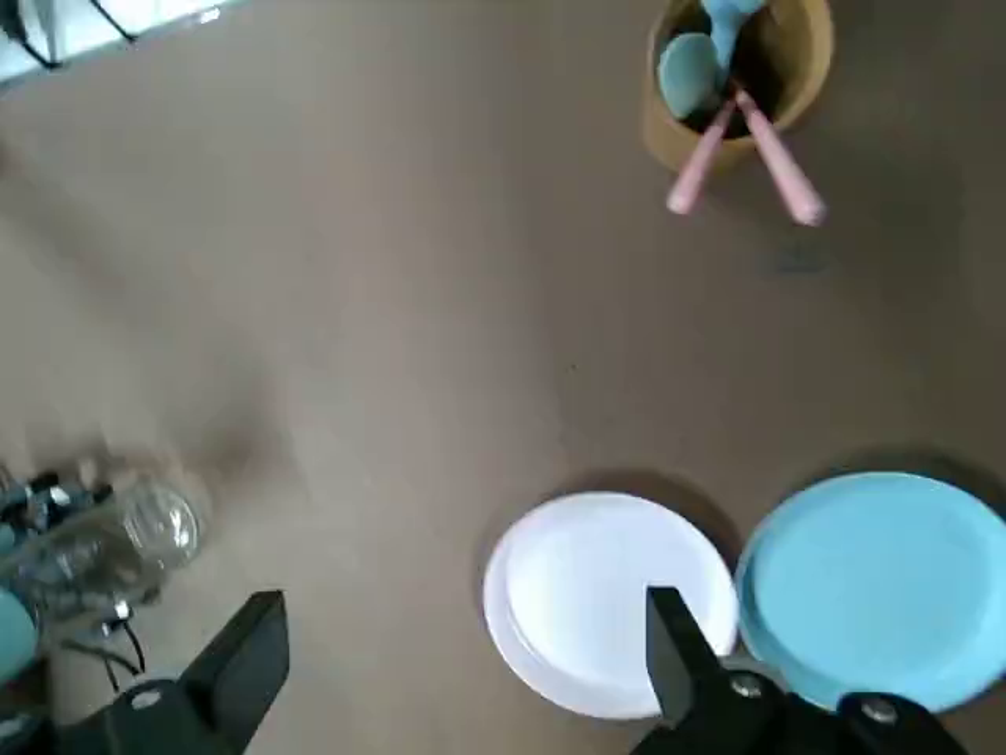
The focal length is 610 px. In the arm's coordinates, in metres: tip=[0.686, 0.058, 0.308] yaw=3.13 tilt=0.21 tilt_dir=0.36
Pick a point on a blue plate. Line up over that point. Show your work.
Blue plate: pixel (871, 581)
Spot straight below the gripper: (572, 379)
Gap right in the picture ≈ 0.212 m
Gap up in the picture ≈ -0.138 m
Picture right, in the arm's axes = (cos(yaw), sin(yaw)) = (cos(3.13), sin(3.13)) = (-1.000, 0.012)
Picture up, in the arm's axes = (-sin(yaw), cos(yaw)) = (-0.012, -1.000)
Move = gap right × picture right + gap up × picture up = 0.212 × (-1.000, 0.012) + (-0.138) × (-0.012, -1.000) = (-0.210, 0.141) m
Goal = tip + move = (0.686, 0.058) + (-0.210, 0.141) = (0.476, 0.199) m
Distance to move = √((-0.210)² + 0.141²) = 0.253 m
Lined up before the move (within 0.02 m)? 0.253 ≥ 0.02, so no
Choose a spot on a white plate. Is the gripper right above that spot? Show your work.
White plate: pixel (571, 573)
Spot straight below the gripper: (572, 379)
Gap right in the picture ≈ 0.001 m
Gap up in the picture ≈ -0.151 m
Picture right, in the arm's axes = (cos(yaw), sin(yaw)) = (cos(3.13), sin(3.13)) = (-1.000, 0.012)
Picture up, in the arm's axes = (-sin(yaw), cos(yaw)) = (-0.012, -1.000)
Move = gap right × picture right + gap up × picture up = 0.001 × (-1.000, 0.012) + (-0.151) × (-0.012, -1.000) = (0.001, 0.151) m
Goal = tip + move = (0.686, 0.058) + (0.001, 0.151) = (0.687, 0.209) m
Distance to move = √(0.001² + 0.151²) = 0.151 m
Lined up (within 0.02 m)? 0.151 ≥ 0.02, so no
